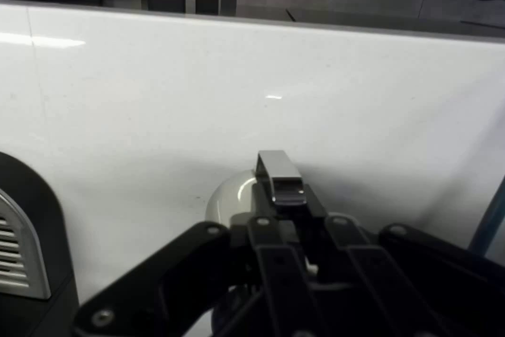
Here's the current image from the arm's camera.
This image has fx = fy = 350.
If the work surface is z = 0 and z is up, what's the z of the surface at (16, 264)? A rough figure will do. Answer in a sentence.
The surface at (16, 264) is 4 cm above the work surface.

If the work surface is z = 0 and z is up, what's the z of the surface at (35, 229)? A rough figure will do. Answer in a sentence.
The surface at (35, 229) is 4 cm above the work surface.

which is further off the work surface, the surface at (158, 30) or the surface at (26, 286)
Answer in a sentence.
The one that's higher is the surface at (26, 286).

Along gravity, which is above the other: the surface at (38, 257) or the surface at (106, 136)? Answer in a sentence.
Of the surface at (38, 257) and the surface at (106, 136), the surface at (38, 257) is higher.

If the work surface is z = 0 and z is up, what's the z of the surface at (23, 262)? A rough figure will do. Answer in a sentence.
Relative to the work surface, the height of the surface at (23, 262) is 4 cm.

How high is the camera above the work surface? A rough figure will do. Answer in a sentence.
The lens's height over the work surface is 23 cm.

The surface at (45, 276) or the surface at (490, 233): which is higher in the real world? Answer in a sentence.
The one that's higher is the surface at (490, 233).

